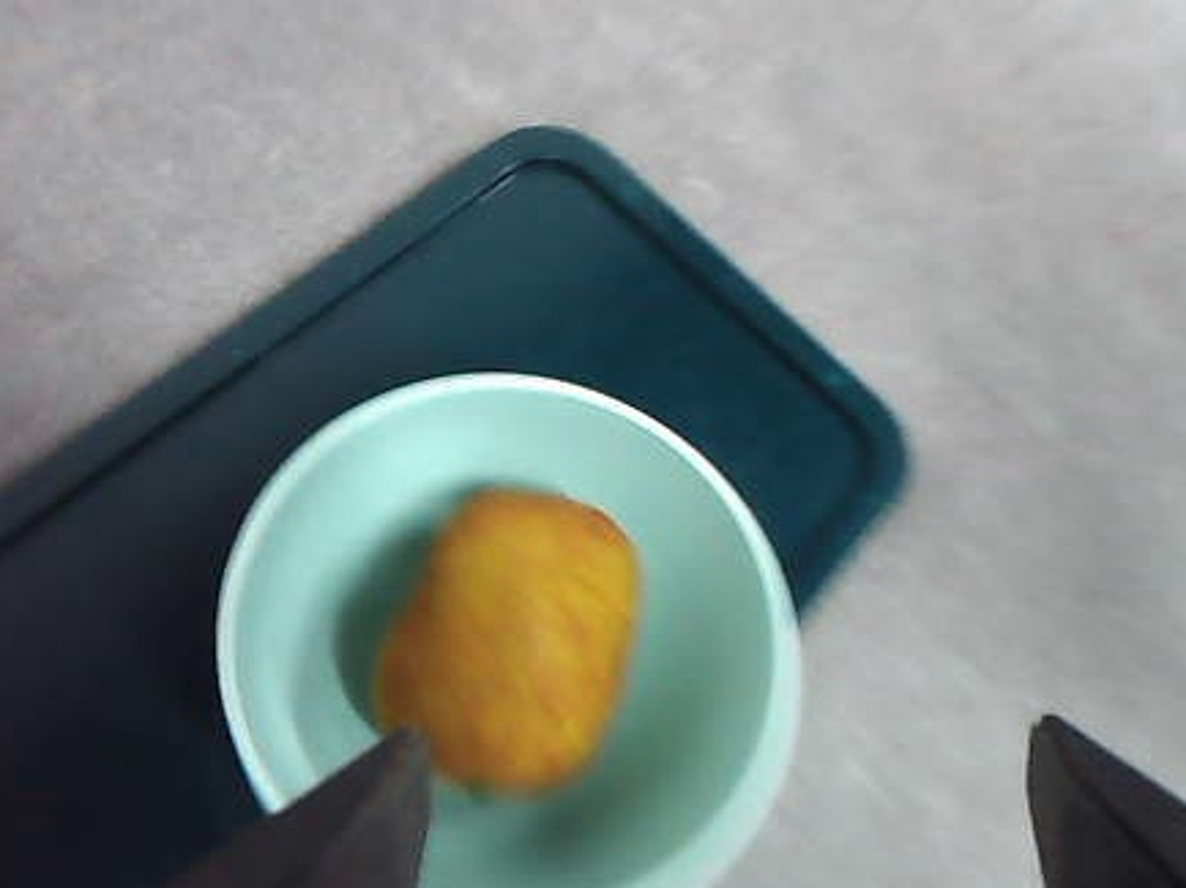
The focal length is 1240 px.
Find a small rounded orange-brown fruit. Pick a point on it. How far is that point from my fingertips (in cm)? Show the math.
Where the fingertips would meet: at (744, 758), depth ≈ 12.3 cm
Small rounded orange-brown fruit: at (504, 657), depth ≈ 27.5 cm
Ahead = object depth - fingertip depth = 27.5 - 12.3 = 15.2 cm
Right of the fingertips ≈ -5.2 cm
Down from the fingertips ≈ 1.4 cm
Straight-line distance = √(ahead² + right² + down²) = √(15.2² + (-5.2)² + 1.4²) = 16.1 cm
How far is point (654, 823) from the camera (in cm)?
27.7
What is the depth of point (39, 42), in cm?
34.8
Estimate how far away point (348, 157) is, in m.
0.366
